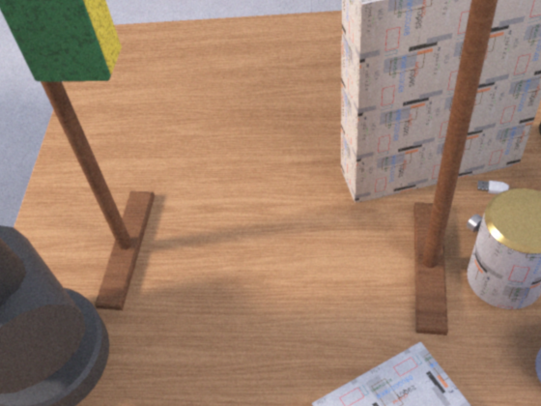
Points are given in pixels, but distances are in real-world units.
Between pixel (80, 381) and pixel (491, 143), the distance is 50.6 centimetres.
The distance between the camera and pixel (412, 234) comes out to 73.2 centimetres.
The distance from the camera to pixel (473, 11) is 44.5 centimetres.
Of pixel (242, 125) and pixel (354, 148), the lower depth value goes to pixel (354, 148).
Between pixel (80, 381) and pixel (491, 143), the one closer to the camera is pixel (80, 381).
The direct distance between pixel (473, 11) and pixel (242, 125) works out to 45.1 centimetres.
